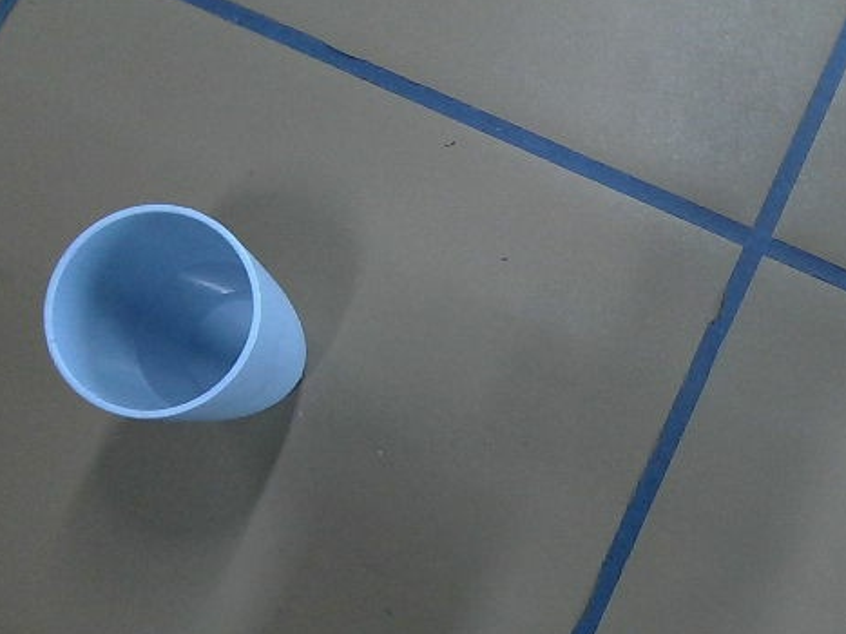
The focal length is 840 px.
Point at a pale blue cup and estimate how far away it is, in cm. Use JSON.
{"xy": [171, 325], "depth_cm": 37.8}
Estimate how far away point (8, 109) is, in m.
0.419
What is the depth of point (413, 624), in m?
0.387
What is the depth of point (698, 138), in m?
0.417
